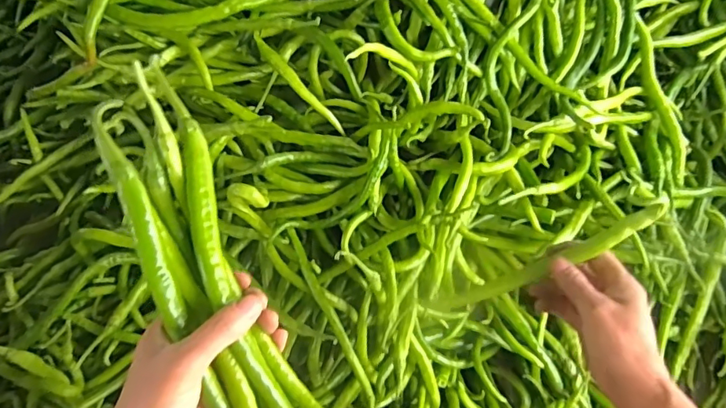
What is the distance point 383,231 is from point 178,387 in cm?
38.0

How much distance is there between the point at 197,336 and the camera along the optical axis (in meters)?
0.301

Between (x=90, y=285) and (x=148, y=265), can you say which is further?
(x=90, y=285)

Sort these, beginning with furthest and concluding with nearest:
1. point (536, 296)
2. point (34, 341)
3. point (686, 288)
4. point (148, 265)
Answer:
1. point (686, 288)
2. point (34, 341)
3. point (536, 296)
4. point (148, 265)

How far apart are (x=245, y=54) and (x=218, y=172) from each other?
0.546 ft

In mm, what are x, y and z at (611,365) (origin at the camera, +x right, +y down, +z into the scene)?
(188, 122, 392)

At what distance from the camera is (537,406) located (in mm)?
722

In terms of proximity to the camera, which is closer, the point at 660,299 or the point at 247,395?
the point at 247,395

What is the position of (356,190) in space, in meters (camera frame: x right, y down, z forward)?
(-0.008, -0.017, 0.651)

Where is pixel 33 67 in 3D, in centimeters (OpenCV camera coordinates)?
(-56.2, -23.2, 88.5)

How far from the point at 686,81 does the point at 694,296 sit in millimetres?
346

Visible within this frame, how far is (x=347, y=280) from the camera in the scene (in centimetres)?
67.1

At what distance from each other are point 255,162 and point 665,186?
54.4cm

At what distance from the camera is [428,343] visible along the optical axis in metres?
0.683

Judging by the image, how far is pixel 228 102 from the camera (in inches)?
26.07

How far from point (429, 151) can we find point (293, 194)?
0.205 meters

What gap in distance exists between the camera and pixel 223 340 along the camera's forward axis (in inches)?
11.94

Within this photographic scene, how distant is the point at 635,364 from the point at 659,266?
421mm

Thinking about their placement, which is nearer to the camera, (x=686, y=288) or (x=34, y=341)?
(x=34, y=341)

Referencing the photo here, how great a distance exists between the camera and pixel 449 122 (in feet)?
2.417

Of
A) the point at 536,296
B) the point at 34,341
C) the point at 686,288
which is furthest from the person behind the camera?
the point at 686,288

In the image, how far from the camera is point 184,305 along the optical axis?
0.324m

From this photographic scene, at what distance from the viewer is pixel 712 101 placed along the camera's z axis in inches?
33.28
